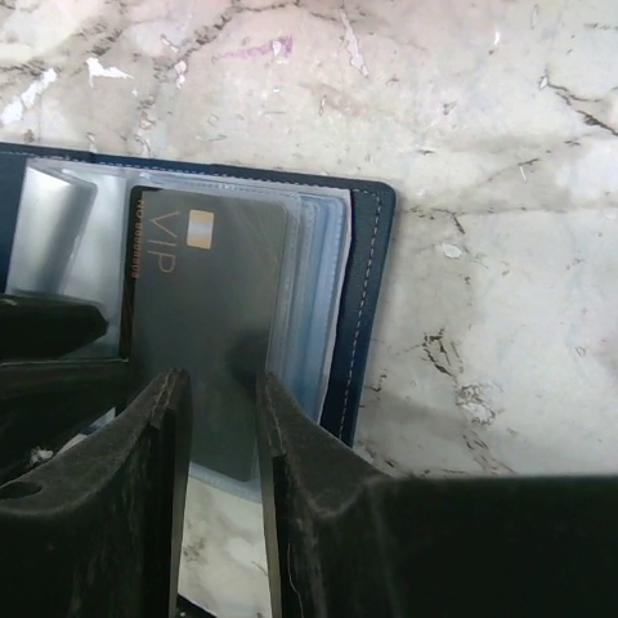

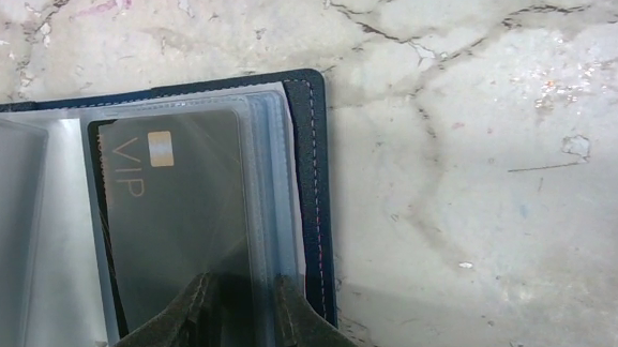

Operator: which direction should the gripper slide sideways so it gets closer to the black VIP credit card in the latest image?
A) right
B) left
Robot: B
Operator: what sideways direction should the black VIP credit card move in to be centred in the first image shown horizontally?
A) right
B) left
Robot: A
